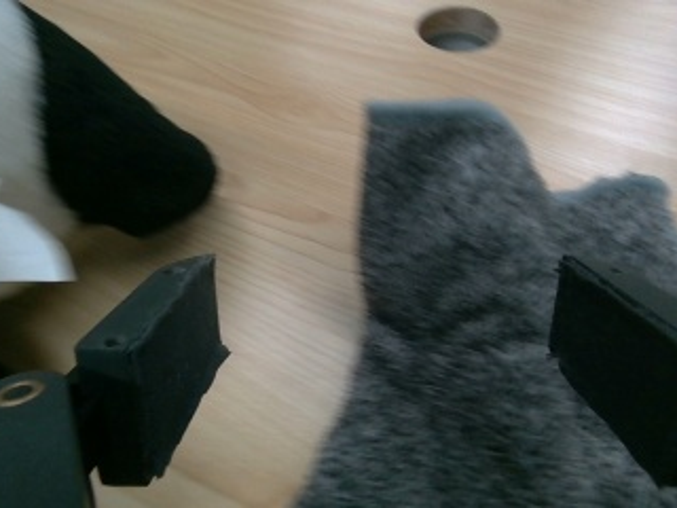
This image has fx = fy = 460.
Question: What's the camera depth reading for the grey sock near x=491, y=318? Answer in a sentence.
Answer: The distance from the camera to the grey sock near x=491, y=318 is 13.2 cm.

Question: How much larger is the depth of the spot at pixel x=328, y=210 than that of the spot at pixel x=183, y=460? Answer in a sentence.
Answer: How much farther the spot at pixel x=328, y=210 is than the spot at pixel x=183, y=460 from the camera: 5.3 cm.

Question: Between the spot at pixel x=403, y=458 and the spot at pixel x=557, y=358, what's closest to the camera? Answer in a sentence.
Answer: Depth-wise, of the spot at pixel x=403, y=458 and the spot at pixel x=557, y=358, the nearer is the spot at pixel x=557, y=358.

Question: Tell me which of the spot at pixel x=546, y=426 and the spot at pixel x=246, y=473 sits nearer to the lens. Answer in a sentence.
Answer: Looking at the spot at pixel x=546, y=426 and the spot at pixel x=246, y=473, the camera sits closer to the spot at pixel x=546, y=426.

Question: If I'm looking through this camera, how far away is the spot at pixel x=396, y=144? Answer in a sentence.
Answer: The z-distance from the camera to the spot at pixel x=396, y=144 is 12.8 cm.

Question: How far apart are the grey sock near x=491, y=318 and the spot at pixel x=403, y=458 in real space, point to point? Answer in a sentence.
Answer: The grey sock near x=491, y=318 and the spot at pixel x=403, y=458 sit about 4.7 cm from each other.

